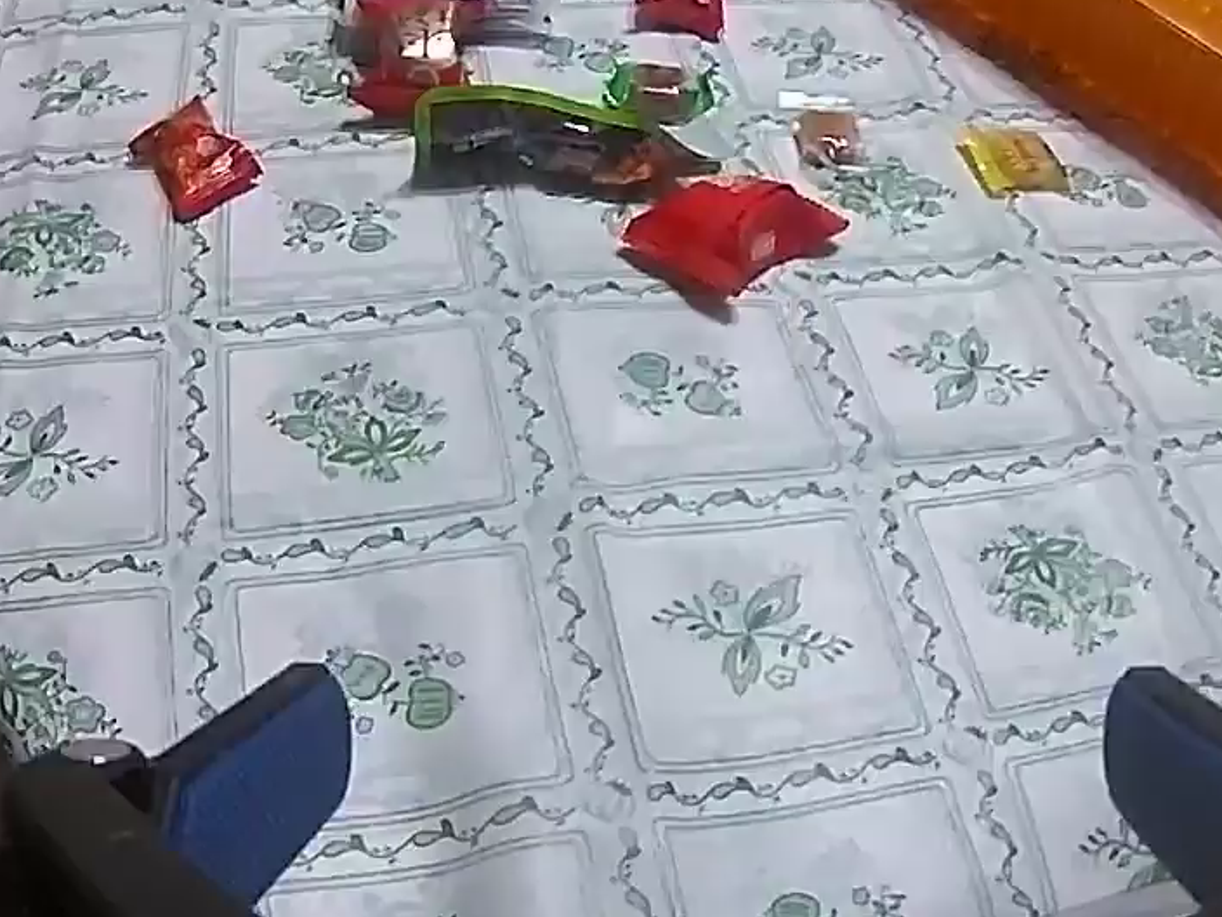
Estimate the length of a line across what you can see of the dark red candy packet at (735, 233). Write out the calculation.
True span: about 3.6 cm
Opposite edges: (707, 181), (757, 274)
Span in the image = sqrt((757 - 707)^2 + (274 - 181)^2) = 106 px
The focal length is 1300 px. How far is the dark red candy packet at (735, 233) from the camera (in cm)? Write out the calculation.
Depth = focal length * true span / span in the image = 1300 * 3.6 / 106 = 44.2 cm
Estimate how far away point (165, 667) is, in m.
0.318
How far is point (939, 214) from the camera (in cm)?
48.8
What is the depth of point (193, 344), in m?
0.391
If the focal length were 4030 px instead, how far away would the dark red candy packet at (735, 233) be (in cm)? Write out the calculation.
Depth = focal length * true span / span in the image = 4030 * 3.6 / 106 = 136.9 cm
